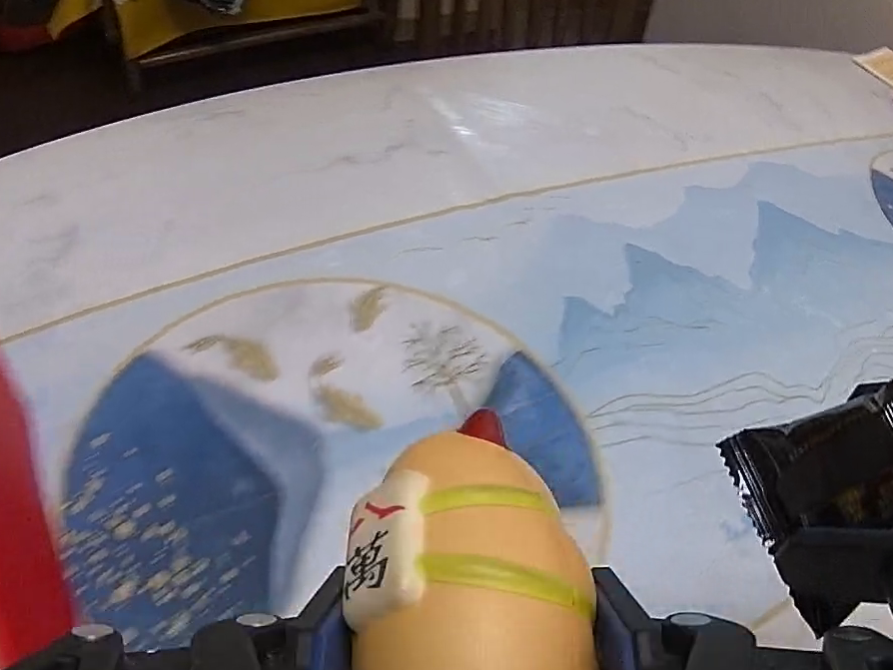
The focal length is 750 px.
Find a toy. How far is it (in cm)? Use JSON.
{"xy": [480, 639], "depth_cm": 11.3}
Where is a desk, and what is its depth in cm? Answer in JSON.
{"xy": [302, 161], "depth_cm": 46.3}
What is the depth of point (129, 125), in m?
0.472
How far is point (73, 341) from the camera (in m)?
0.353
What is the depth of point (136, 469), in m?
0.314
